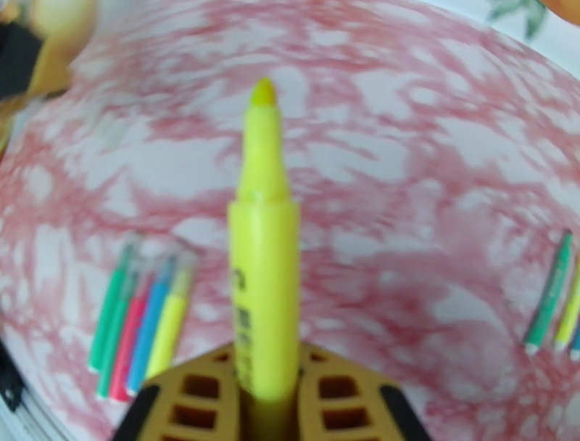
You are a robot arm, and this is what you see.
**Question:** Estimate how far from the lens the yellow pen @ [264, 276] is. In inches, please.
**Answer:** 2.3

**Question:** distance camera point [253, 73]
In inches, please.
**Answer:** 12.1

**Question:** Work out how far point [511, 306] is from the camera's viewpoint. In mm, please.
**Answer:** 169

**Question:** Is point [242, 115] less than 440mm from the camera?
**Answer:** Yep

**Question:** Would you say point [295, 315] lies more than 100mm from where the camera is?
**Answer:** Nope

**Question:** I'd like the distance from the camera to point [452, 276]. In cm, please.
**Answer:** 19.1

